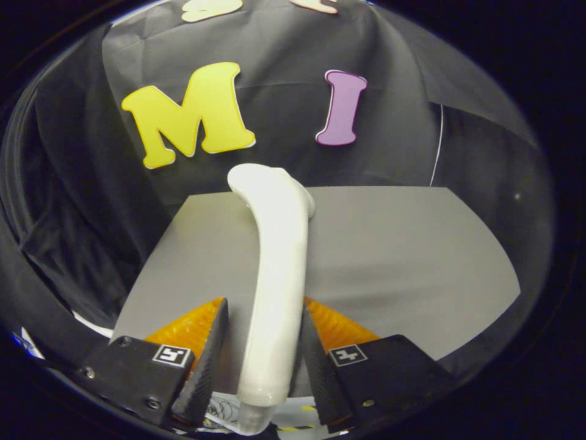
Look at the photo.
How far is the grey table at pixel column 406, row 257 from me, looking through this camera? Tell me briefly.
=> Roughly 17.4 cm from the viewpoint.
Which one is farther, camera-wise: pixel column 176, row 160 or pixel column 301, row 143? Answer in a sentence.
=> It's pixel column 301, row 143.
Roughly how far is pixel column 301, row 143 from the grey table at pixel column 406, row 257 in the actual scene? Answer in a sentence.
=> I get 51.7 cm.
Can you tell if pixel column 338, row 124 is closer to the camera than pixel column 187, row 217?
=> No.
Depth reading at pixel column 148, row 294? Tell me briefly.
=> Roughly 13.9 cm from the viewpoint.
